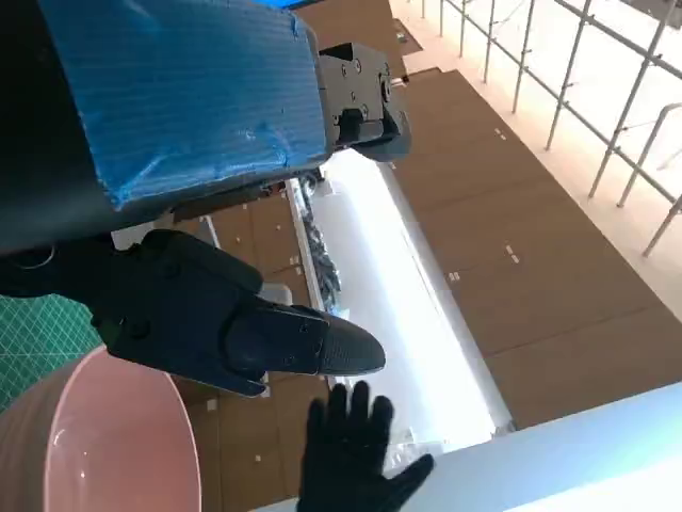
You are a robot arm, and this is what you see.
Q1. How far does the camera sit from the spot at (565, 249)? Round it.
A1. 7 feet

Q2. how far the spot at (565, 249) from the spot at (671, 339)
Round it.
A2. 2 feet

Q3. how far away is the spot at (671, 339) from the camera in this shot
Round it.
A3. 6 feet

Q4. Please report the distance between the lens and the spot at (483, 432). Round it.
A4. 6 feet

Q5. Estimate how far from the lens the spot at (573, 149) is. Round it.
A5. 10 feet

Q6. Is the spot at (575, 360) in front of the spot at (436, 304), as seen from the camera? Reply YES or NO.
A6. YES

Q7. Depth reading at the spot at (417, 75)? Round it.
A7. 13 feet

